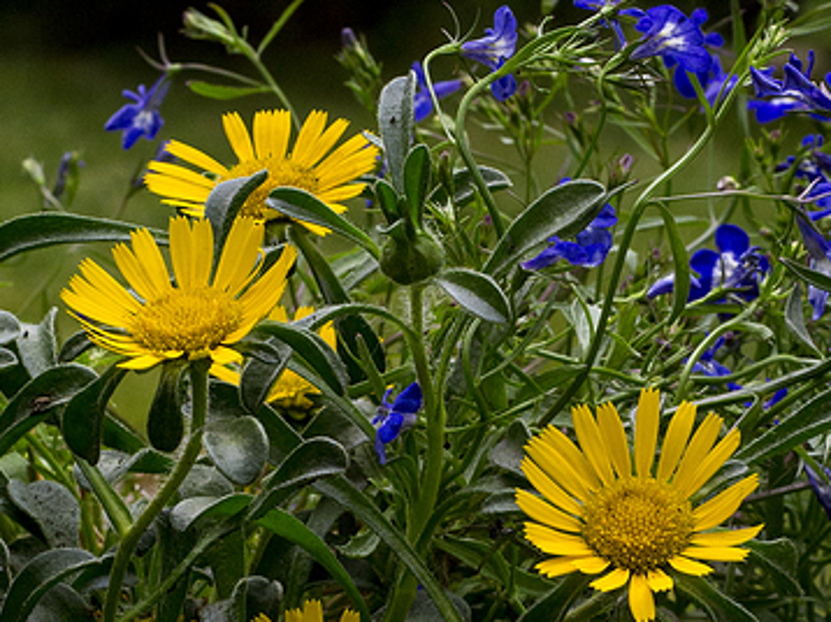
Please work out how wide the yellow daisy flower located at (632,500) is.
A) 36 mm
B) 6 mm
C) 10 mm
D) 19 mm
A
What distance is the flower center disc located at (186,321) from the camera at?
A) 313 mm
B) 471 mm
A
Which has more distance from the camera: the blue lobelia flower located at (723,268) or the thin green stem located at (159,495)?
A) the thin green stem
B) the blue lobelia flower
B
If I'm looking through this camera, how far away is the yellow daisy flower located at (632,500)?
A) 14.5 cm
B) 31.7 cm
B
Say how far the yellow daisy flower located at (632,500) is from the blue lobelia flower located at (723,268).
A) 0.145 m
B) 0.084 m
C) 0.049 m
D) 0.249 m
B
